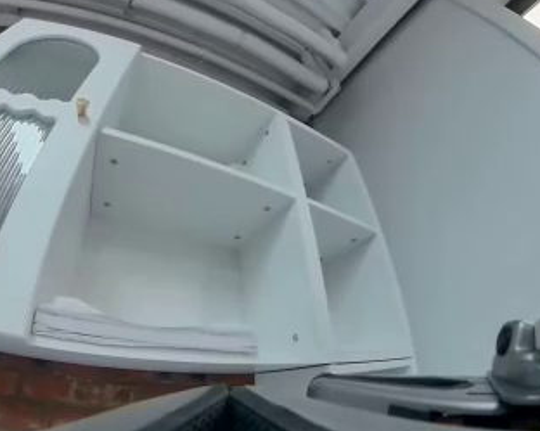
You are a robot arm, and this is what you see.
> Depth reading at the surface at <433, 362>? (in m)
~0.706 m
> Depth reading at the book at <142, 329>? (in m)
~0.231 m
> Depth reading at the surface at <438, 258>? (in m)
~0.831 m
> Depth reading at the surface at <222, 331>? (in m)
~0.282 m
> Depth reading at the surface at <315, 345>? (in m)
~0.383 m
> Depth reading at the surface at <186, 260>? (in m)
~0.581 m
